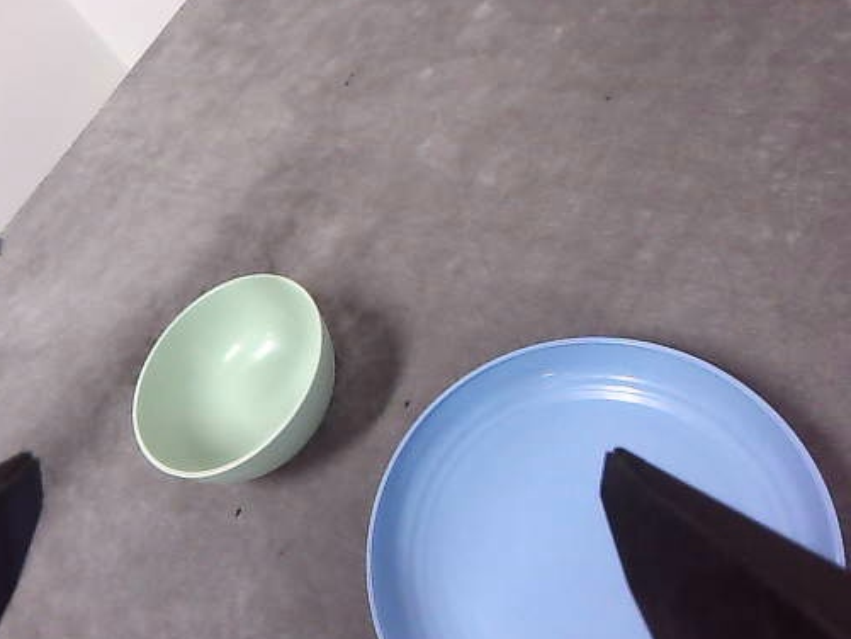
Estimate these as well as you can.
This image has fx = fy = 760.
Along the camera's viewing axis, the blue plate is 0.35 meters out.
The green bowl has a width of 0.13 meters.
In camera coordinates, the green bowl has a depth of 0.52 meters.
